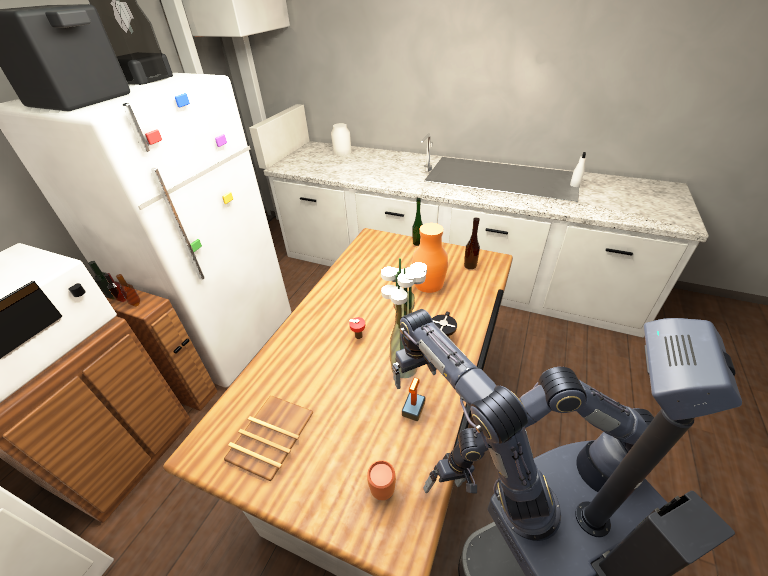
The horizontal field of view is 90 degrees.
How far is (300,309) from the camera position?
1915 mm

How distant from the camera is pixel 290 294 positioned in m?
3.389

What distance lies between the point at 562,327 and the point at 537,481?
7.584 ft

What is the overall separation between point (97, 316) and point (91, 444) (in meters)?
0.618

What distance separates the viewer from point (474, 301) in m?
1.912

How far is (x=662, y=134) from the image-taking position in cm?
264.8

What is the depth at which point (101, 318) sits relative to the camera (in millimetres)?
1807

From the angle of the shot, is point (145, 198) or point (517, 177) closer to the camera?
point (145, 198)

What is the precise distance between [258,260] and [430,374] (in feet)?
5.185

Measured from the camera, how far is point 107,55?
165.0 cm

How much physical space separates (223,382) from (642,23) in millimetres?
3517

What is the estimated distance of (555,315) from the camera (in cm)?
302.3

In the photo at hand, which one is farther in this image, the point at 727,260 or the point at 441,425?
the point at 727,260

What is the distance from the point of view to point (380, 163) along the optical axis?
10.724 ft

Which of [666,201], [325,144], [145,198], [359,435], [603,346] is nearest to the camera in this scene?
[359,435]

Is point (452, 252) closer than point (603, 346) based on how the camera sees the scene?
Yes

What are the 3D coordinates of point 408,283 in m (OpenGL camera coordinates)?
(0.079, 0.015, -1.237)

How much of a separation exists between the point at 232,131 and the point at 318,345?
1.346 meters

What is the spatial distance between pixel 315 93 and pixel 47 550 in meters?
3.479

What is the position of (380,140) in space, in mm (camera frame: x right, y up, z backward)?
(-32, 1344, -3477)

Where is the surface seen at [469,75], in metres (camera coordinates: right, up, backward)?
(0.646, 1.606, -2.883)

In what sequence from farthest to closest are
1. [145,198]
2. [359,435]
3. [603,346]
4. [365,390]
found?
[603,346]
[145,198]
[365,390]
[359,435]

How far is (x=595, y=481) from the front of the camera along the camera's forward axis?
1124mm
